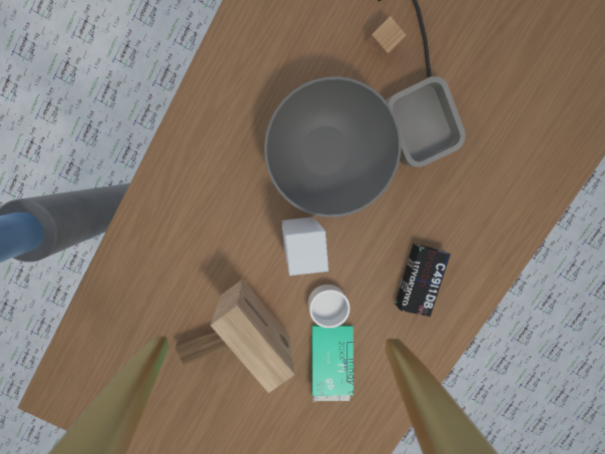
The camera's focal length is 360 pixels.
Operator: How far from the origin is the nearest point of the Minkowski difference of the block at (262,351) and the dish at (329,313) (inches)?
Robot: about 1.9 inches
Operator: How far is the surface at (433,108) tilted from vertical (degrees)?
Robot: about 90 deg
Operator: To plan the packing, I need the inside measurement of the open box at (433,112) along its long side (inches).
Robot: about 3.5 inches
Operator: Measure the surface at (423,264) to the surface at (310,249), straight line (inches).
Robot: about 7.8 inches
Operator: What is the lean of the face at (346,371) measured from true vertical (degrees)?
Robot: about 78 deg
